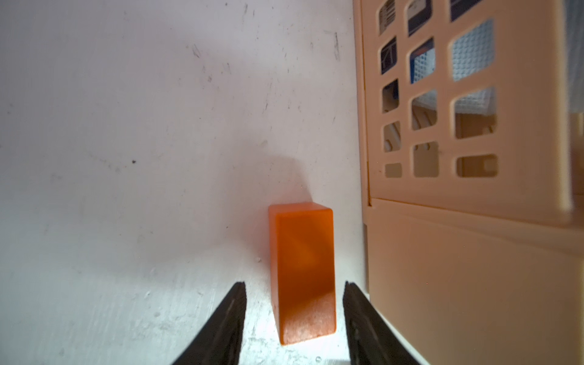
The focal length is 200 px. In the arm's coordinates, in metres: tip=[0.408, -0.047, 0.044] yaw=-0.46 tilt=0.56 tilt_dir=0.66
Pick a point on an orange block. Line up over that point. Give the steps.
Orange block: pixel (301, 223)
Going straight down, the gripper lands at: (292, 294)
Offset right in the picture ≈ 0.004 m
Offset up in the picture ≈ 0.031 m
Picture right, in the arm's axes = (cos(yaw), sin(yaw)) = (cos(-0.46), sin(-0.46)) = (0.896, -0.444)
Picture up, in the arm's axes = (-sin(yaw), cos(yaw)) = (0.444, 0.896)
Move = offset right * picture right + offset up * picture up = 0.004 * (0.896, -0.444) + 0.031 * (0.444, 0.896) = (0.017, 0.026) m
Target = tip + move = (0.408, -0.047) + (0.017, 0.026) = (0.425, -0.021) m
Length of the move = sqrt(0.017^2 + 0.026^2) = 0.031 m
Lined up before moving (within 0.02 m)? 0.031 >= 0.02, so no
